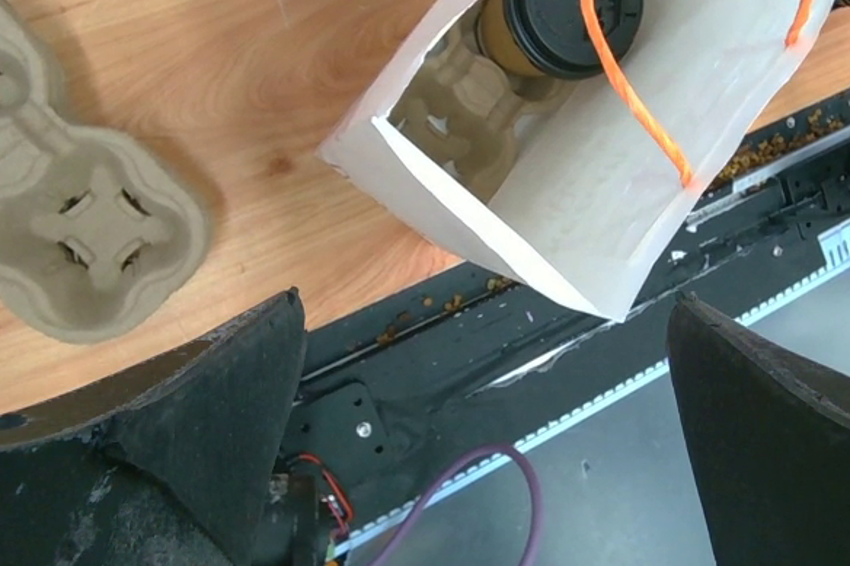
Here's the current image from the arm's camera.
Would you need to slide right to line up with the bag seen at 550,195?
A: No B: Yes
B
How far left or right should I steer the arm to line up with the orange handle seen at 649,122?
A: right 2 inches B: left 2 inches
A
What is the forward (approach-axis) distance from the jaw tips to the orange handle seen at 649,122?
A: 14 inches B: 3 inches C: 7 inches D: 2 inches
B
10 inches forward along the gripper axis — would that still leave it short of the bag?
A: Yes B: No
B
